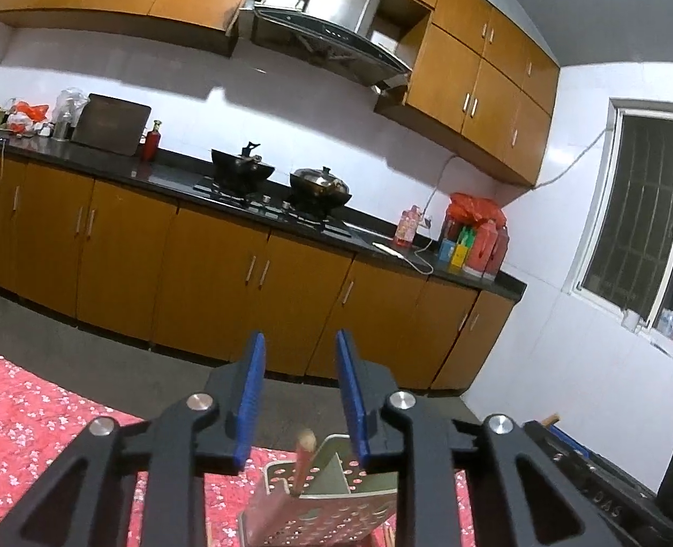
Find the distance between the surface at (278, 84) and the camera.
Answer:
~156.4 centimetres.
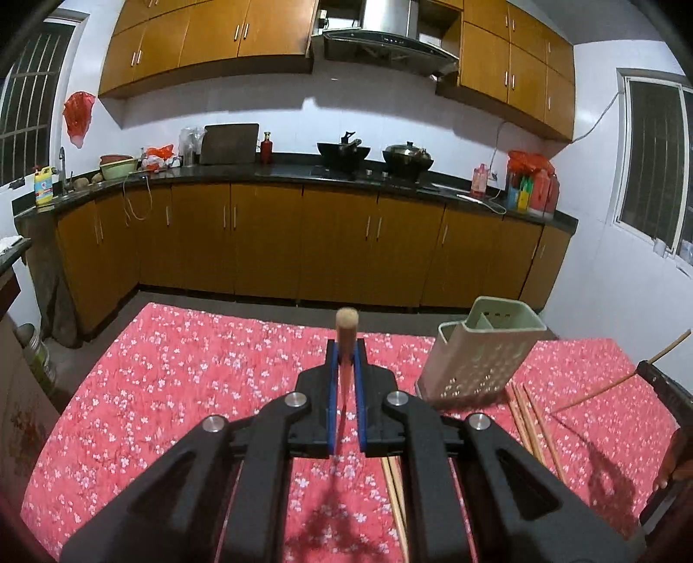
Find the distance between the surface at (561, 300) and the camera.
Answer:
~154.2 centimetres.
